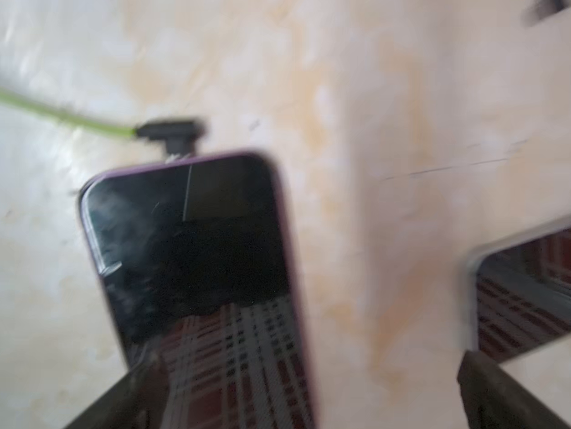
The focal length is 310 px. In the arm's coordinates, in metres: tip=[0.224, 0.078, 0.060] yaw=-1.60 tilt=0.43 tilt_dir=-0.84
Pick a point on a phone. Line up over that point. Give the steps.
Phone: pixel (195, 280)
Where the gripper would land: (276, 305)
Gap right in the image ≈ -0.034 m
Gap up in the image ≈ 0.016 m
Image right, in the arm's axes = (cos(yaw), sin(yaw)) = (cos(-1.60), sin(-1.60)) = (-0.029, -1.000)
Image up, in the arm's axes = (-sin(yaw), cos(yaw)) = (1.000, -0.029)
Move = gap right × image right + gap up × image up = -0.034 × (-0.029, -1.000) + 0.016 × (1.000, -0.029) = (0.017, 0.034) m
New position = tip + move = (0.224, 0.078) + (0.017, 0.034) = (0.241, 0.112) m
Distance to move = √(0.017² + 0.034²) = 0.038 m
Lined up already (within 0.02 m)? 0.038 ≥ 0.02, so no
